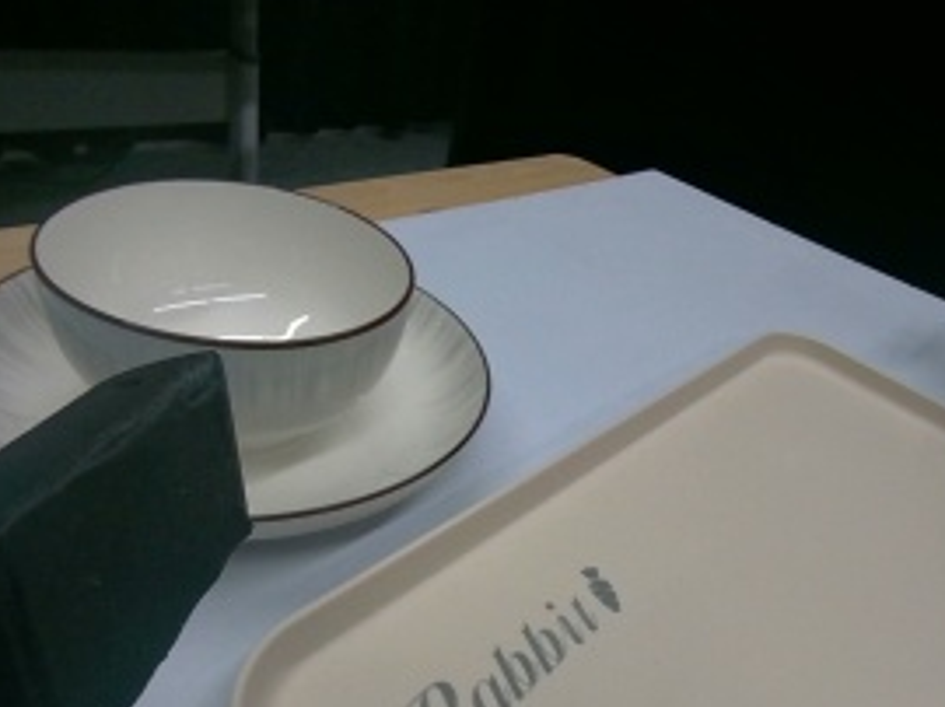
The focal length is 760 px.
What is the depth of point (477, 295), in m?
0.420
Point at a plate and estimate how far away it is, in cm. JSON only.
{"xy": [323, 484], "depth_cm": 25.9}
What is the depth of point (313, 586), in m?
0.233
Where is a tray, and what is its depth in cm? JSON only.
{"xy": [712, 638], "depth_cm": 24.9}
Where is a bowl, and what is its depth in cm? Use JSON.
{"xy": [187, 264], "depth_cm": 28.2}
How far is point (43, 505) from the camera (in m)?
0.056
